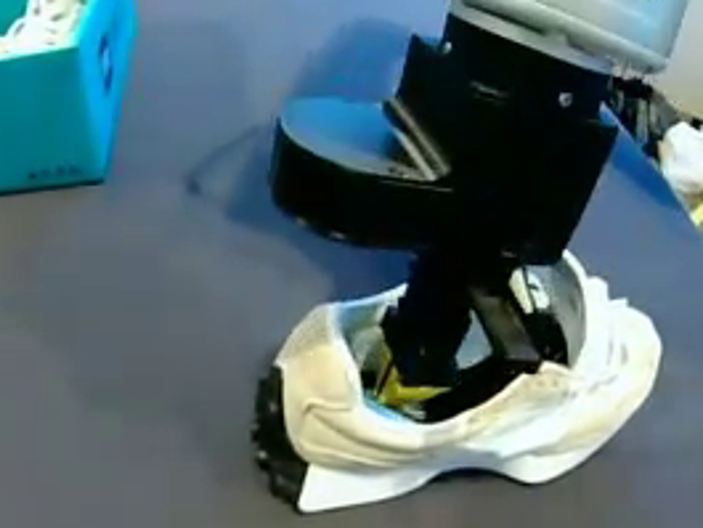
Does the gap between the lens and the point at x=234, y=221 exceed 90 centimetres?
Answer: no
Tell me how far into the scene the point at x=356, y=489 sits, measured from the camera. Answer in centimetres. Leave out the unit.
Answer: 29.9
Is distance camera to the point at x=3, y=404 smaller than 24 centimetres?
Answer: no
